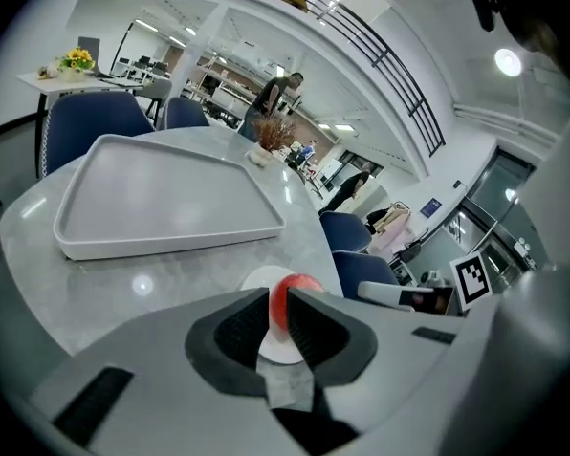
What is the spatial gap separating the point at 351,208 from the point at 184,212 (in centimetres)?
429.6

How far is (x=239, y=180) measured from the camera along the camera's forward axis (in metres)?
0.385

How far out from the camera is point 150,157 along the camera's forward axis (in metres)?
0.212

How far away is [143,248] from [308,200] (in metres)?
0.689

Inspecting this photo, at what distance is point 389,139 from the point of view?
8.617 ft

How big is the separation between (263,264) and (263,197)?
7.67 inches

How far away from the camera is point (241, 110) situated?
75.84 inches

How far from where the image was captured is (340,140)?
16.647 ft

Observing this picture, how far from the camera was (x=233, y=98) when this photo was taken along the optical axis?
179.9 centimetres

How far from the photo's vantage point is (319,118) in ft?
15.139

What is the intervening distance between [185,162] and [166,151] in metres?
0.054

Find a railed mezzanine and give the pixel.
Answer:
(376, 49)

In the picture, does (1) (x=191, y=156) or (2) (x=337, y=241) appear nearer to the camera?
(1) (x=191, y=156)

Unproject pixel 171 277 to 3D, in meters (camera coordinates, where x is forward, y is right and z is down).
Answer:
(0.142, -0.135, 0.062)

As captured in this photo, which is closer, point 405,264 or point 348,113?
point 405,264

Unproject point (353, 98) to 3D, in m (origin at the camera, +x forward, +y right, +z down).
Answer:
(2.401, 1.586, -2.879)

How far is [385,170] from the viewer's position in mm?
3866

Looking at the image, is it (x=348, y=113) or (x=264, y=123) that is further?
(x=348, y=113)
